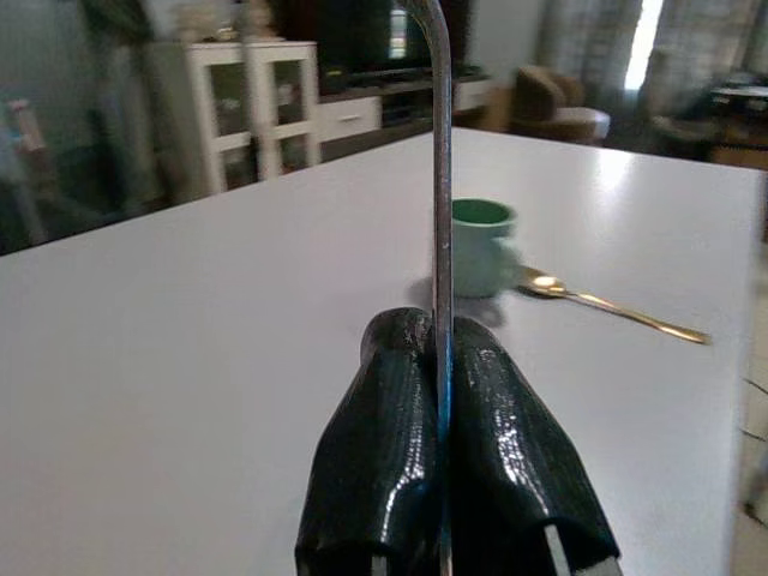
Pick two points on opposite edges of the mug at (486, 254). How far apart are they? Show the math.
Actual span: about 10.5 cm
Endpoints: (486, 199), (486, 297)
Span in the image = 297 - 199 = 98 px
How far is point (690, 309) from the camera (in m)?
0.468
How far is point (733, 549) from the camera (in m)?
0.250
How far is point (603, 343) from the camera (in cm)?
41.6
